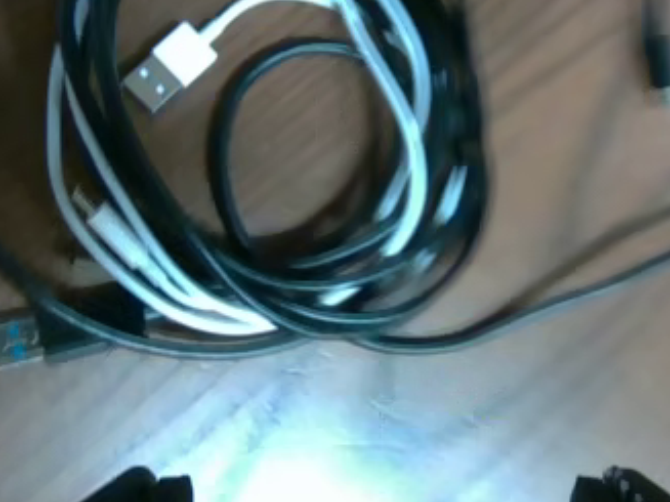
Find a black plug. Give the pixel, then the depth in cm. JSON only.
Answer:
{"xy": [31, 330], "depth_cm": 19.4}

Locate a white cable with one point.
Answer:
(414, 158)

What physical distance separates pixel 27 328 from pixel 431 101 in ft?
0.469

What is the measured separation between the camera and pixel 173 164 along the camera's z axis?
0.690 feet

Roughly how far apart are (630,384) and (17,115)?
0.799 ft

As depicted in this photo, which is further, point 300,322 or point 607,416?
point 607,416

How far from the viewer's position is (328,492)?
22.5 centimetres

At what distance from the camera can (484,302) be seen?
0.246 metres

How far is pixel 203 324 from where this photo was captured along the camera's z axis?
8.09 inches

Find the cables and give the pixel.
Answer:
(439, 191)

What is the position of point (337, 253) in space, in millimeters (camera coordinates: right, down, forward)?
(1, 1, 217)

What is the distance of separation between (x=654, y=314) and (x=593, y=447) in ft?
0.205

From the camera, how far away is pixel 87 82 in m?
0.191

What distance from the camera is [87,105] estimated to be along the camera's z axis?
0.622 feet

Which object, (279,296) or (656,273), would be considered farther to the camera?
(656,273)

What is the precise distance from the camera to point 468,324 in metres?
0.243

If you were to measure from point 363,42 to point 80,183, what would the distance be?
9.8cm

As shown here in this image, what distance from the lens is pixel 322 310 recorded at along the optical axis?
212 mm

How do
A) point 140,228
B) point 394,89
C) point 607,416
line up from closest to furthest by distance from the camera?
1. point 140,228
2. point 394,89
3. point 607,416

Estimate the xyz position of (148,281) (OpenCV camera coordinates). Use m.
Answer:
(-0.054, 0.009, 0.200)
